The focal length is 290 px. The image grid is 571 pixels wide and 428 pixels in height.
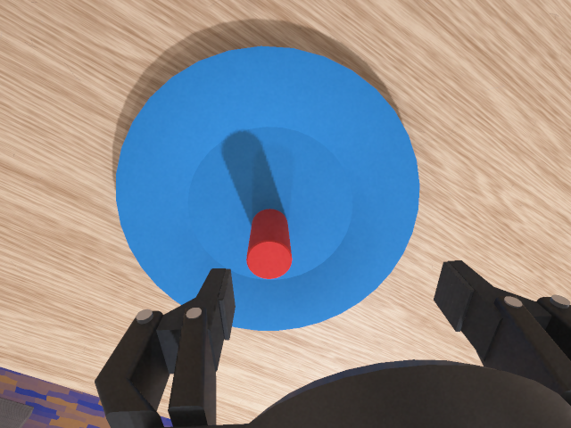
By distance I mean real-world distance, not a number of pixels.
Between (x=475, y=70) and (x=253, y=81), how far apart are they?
15.7cm

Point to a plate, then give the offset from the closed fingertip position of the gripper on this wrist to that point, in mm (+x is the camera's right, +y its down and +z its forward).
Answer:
(261, 159), offset (-39, -71, 98)

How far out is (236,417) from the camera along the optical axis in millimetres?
337

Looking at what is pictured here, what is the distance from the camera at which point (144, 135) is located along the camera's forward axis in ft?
0.65

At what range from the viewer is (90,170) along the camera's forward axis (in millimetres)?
218

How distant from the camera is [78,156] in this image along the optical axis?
21.4 cm

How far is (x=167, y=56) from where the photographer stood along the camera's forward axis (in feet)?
0.63

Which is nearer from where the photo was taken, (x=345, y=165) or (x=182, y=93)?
(x=182, y=93)

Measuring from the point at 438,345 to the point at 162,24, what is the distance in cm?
37.7

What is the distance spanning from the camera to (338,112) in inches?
7.84

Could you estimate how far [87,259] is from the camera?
24.7cm

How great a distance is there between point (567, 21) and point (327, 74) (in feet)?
0.55

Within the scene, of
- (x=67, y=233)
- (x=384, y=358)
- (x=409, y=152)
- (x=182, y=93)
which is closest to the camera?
(x=182, y=93)

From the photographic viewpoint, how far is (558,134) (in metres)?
0.22

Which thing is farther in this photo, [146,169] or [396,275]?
[396,275]

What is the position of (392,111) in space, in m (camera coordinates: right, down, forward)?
(0.073, -0.070, 0.197)

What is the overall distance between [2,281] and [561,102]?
479 mm

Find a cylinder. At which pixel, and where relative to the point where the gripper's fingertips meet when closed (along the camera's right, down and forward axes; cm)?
(269, 245), offset (-3.1, -0.9, 6.5)

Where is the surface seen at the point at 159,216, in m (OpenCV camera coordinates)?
(-0.099, 0.002, 0.224)
